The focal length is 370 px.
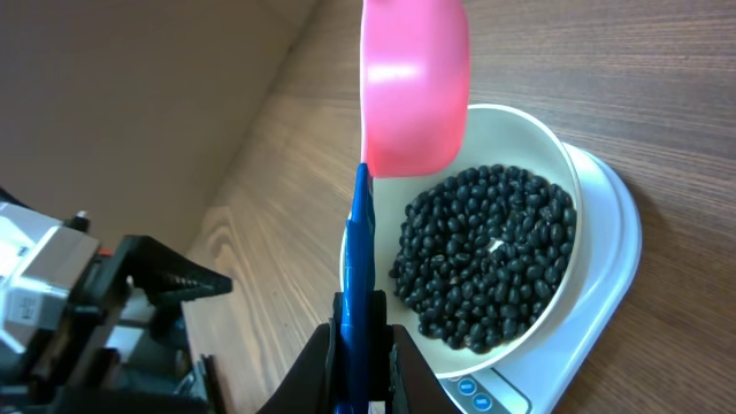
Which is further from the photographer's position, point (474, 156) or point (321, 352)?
point (474, 156)

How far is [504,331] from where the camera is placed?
0.729 ft

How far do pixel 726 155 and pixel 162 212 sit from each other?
3.126 ft

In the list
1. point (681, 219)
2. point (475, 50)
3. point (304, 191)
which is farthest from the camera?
point (304, 191)

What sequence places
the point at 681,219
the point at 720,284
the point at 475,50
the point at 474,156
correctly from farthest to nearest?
1. the point at 475,50
2. the point at 474,156
3. the point at 681,219
4. the point at 720,284

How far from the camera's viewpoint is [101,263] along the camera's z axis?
0.846 ft

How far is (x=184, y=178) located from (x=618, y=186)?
34.06 inches

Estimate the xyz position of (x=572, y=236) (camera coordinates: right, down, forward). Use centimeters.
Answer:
(12.1, 1.7, 21.5)

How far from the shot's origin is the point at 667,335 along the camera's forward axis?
20.6cm

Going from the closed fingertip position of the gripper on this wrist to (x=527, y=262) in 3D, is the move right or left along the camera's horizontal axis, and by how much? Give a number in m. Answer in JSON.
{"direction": "right", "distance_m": 0.098}

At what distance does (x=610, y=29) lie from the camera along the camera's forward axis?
29.5 cm

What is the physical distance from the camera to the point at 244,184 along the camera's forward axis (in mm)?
786

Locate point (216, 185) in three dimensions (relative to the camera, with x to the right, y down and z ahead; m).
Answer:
(-0.360, -0.050, 0.910)

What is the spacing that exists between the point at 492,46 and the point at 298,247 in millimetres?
353

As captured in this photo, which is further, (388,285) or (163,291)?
(163,291)

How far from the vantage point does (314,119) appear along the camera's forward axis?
2.116ft

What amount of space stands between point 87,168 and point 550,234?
2.904 ft

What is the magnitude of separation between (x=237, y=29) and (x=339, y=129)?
44.2 cm

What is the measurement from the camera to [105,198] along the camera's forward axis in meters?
0.807

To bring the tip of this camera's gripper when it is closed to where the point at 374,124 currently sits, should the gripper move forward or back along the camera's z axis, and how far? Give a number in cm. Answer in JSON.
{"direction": "forward", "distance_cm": 2.7}

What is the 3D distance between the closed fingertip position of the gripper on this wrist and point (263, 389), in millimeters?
452

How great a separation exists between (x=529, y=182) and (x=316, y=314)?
0.301 meters

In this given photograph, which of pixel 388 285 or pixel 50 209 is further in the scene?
pixel 50 209

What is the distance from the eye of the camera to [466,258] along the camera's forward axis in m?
0.251

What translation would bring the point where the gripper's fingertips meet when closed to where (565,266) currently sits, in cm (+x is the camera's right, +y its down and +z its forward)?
(11.5, -0.1, 11.7)

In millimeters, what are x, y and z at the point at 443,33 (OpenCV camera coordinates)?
(25, -54, 116)

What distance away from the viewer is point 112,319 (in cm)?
26.2
